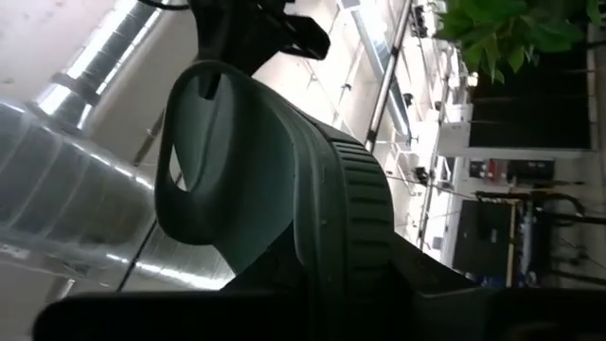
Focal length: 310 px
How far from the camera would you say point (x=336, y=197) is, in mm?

73mm

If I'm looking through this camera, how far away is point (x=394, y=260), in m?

0.070m

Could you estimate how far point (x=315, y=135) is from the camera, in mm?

91mm

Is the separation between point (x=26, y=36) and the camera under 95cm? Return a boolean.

false

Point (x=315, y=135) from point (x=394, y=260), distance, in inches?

1.6in

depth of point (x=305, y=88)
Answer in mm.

3293mm

